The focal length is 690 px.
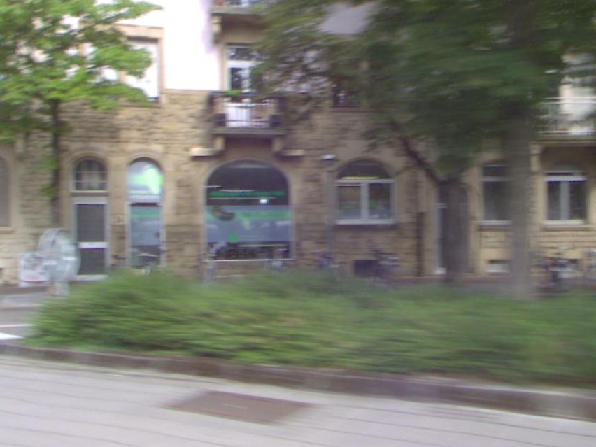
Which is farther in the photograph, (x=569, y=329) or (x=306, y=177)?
(x=306, y=177)

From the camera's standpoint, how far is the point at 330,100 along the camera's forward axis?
19.6 metres

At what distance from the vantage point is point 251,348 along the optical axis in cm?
697

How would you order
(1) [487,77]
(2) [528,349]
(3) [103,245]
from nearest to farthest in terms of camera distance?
(2) [528,349] → (1) [487,77] → (3) [103,245]

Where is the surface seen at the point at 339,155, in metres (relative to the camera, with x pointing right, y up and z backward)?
(1.36, 2.11, -22.19)

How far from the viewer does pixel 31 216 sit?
804 inches

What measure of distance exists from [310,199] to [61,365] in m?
14.7

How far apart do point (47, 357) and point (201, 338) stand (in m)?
2.24

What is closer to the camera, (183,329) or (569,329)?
(569,329)

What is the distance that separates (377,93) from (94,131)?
1441 centimetres

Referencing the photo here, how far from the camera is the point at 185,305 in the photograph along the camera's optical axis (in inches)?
316

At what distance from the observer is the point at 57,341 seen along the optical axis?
8.57 meters

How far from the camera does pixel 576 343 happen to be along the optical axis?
5.33m

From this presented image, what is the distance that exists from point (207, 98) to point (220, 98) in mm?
766

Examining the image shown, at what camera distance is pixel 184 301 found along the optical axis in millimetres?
7963

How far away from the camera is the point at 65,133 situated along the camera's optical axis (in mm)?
17452

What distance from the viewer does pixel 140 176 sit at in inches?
845

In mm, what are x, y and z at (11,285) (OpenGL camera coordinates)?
(-8099, -1705, -19840)

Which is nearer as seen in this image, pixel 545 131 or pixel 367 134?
pixel 545 131

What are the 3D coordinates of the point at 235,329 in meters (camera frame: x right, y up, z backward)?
(-0.65, -1.05, -7.14)

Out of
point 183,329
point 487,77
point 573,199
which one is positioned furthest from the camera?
point 573,199

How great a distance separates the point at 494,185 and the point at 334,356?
58.7ft

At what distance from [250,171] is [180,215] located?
115 inches
